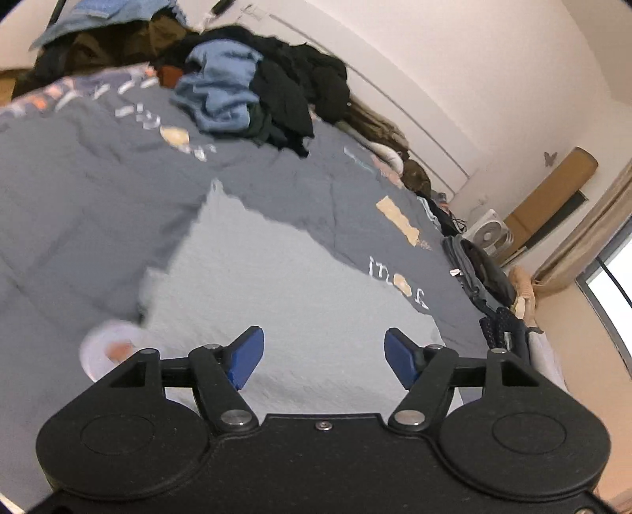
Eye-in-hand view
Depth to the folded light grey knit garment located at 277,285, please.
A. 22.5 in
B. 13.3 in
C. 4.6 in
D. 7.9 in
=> B
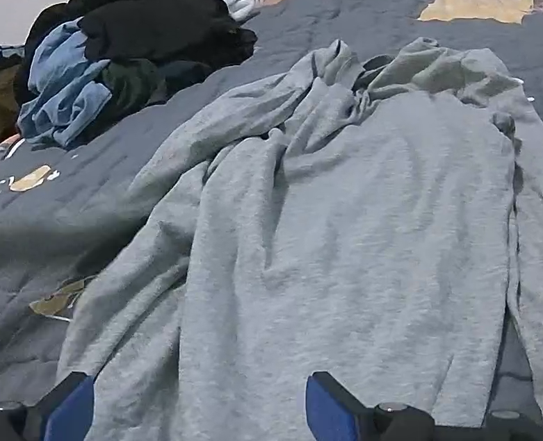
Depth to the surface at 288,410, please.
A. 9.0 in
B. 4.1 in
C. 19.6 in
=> A
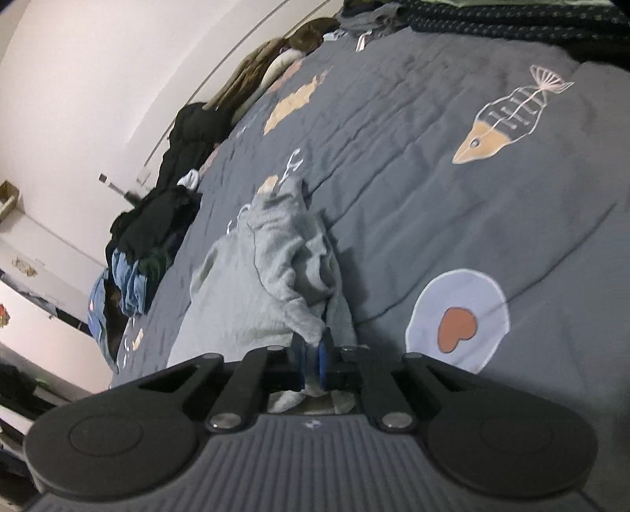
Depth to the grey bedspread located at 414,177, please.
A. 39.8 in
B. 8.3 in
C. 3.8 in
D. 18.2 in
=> B
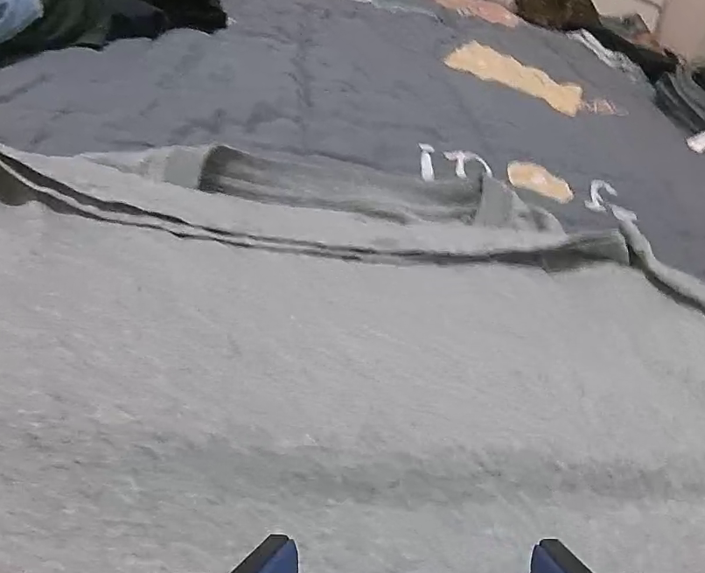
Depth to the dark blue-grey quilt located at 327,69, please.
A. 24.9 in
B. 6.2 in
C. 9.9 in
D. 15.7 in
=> A
